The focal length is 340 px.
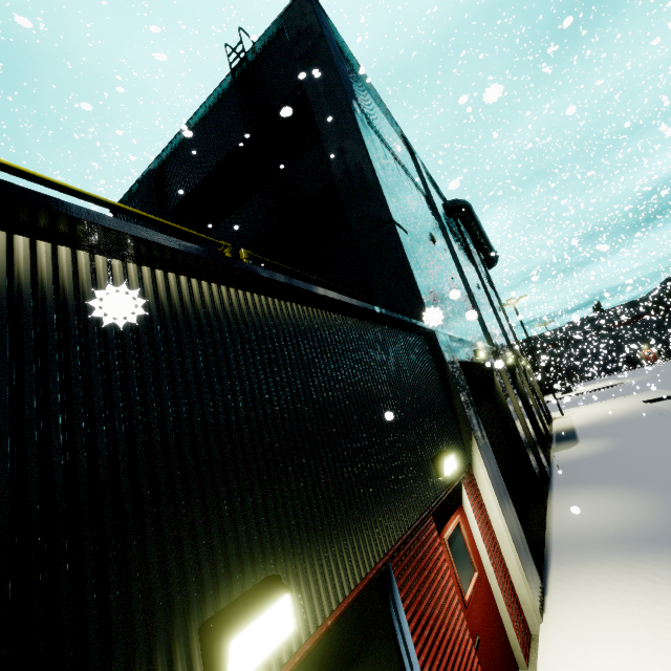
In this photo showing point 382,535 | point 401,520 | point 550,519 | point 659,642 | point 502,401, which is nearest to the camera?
point 382,535

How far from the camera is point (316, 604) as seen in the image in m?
2.18

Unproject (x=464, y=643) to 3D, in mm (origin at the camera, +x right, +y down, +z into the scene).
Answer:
(1351, 3210, 3500)

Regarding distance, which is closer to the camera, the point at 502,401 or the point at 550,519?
the point at 550,519

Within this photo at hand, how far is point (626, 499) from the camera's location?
337 inches

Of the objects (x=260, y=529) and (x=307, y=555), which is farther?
(x=307, y=555)

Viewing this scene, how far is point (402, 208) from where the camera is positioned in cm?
945

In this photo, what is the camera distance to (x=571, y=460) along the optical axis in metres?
13.4

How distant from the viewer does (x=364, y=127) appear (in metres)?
8.26

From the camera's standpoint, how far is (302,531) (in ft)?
7.60

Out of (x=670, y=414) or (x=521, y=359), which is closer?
(x=670, y=414)

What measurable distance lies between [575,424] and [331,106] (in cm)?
2289

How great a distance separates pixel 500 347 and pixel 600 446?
5660mm

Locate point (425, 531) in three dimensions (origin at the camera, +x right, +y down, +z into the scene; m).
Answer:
(0.99, 2.16, 3.70)

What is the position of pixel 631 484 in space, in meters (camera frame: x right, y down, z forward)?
(8.28, 4.18, 9.38)

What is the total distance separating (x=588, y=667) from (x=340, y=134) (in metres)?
10.2

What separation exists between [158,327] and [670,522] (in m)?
10.2

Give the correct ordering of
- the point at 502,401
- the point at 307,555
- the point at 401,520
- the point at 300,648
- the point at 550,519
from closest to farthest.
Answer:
the point at 300,648, the point at 307,555, the point at 401,520, the point at 550,519, the point at 502,401

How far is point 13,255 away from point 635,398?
108 ft

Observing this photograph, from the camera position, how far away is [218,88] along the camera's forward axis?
10.9m

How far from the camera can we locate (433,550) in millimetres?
3686

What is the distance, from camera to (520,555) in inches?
218

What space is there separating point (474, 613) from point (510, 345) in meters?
18.2
